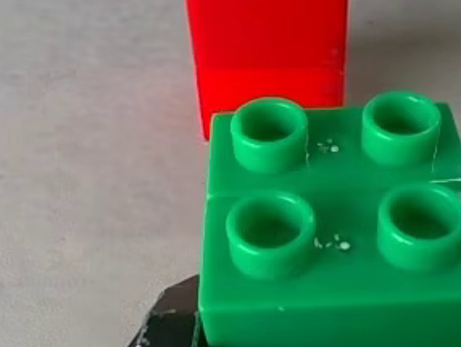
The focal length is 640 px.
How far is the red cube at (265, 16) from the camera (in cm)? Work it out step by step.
True size ≈ 3.0 cm
Edges: (188, 23), (347, 10)
Size in the image = sqrt((347 - 188)^2 + (23 - 10)^2) = 160 px
Distance from the camera = focal length * true size / size in the image = 640 * 3.0 / 160 = 12.0 cm
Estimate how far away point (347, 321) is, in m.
0.07
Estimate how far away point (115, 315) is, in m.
0.10
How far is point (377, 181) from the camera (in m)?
0.08
